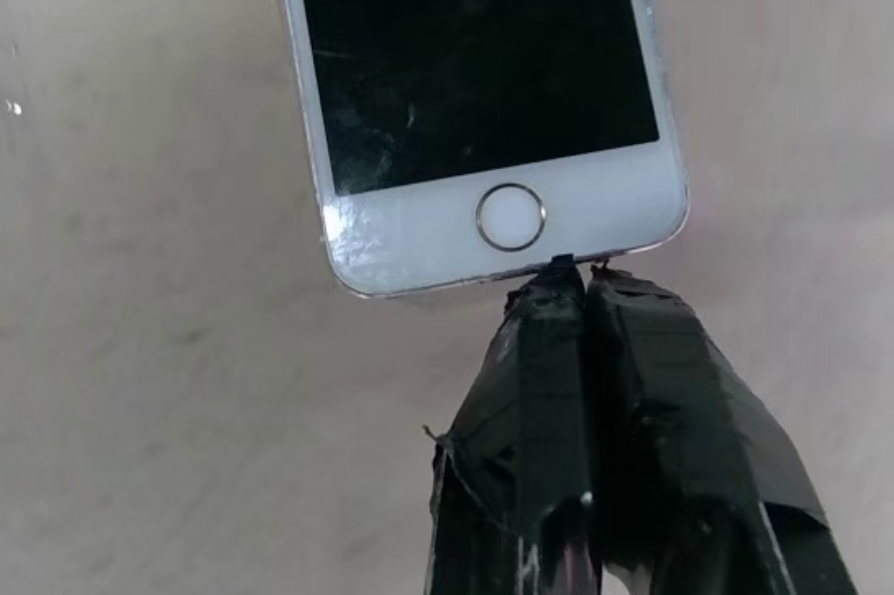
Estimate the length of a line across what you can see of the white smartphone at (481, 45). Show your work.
True size ≈ 5.8 cm
Edges: (299, 76), (650, 18)
Size in pixels = √((650 − 299)² + (76 − 18)²) = 356 px
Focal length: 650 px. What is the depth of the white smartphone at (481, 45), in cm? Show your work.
Depth = focal length × true size ÷ size in pixels = 650 × 5.8 ÷ 356 = 10.6 cm
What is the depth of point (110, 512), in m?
0.113
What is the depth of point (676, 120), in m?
0.119
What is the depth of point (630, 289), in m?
0.086
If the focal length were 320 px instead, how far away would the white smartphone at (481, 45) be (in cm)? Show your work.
Depth = focal length × true size ÷ size in pixels = 320 × 5.8 ÷ 356 = 5.2 cm
